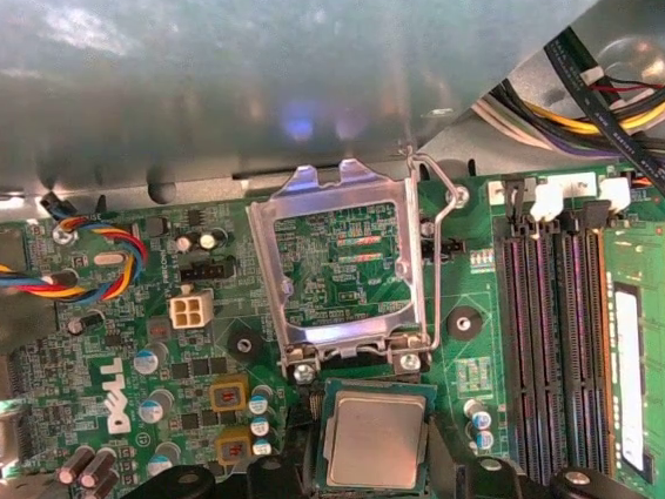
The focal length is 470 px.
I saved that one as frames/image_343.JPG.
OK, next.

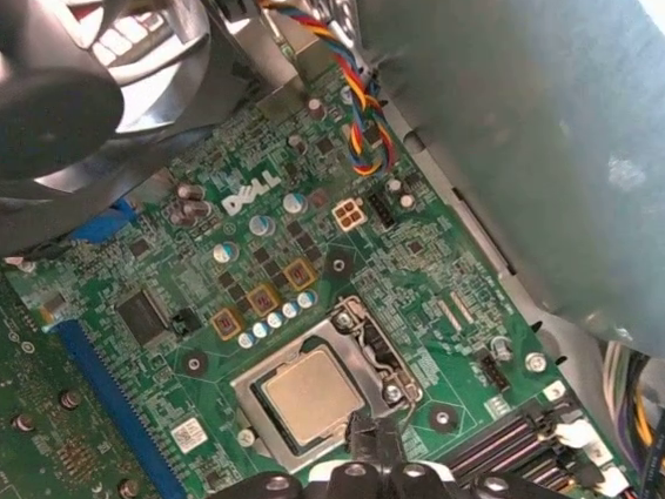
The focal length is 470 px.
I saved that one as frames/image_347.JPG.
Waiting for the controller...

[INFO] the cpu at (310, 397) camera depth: 19 centimeters
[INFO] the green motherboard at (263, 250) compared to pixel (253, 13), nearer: Pixel (253, 13)
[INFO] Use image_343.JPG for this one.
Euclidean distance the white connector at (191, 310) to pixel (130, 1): 12 centimeters
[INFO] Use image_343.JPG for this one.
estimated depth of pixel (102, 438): 16 centimeters
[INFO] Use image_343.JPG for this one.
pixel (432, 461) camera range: 14 centimeters
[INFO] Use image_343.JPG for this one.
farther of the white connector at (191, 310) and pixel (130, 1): The white connector at (191, 310)
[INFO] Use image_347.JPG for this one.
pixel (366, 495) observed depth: 10 centimeters
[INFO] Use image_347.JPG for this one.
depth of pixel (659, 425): 17 centimeters
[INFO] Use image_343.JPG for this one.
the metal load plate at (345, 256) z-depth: 16 centimeters
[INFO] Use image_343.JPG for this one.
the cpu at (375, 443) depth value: 15 centimeters
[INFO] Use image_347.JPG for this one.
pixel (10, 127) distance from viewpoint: 9 centimeters
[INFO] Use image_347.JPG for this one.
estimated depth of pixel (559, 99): 7 centimeters
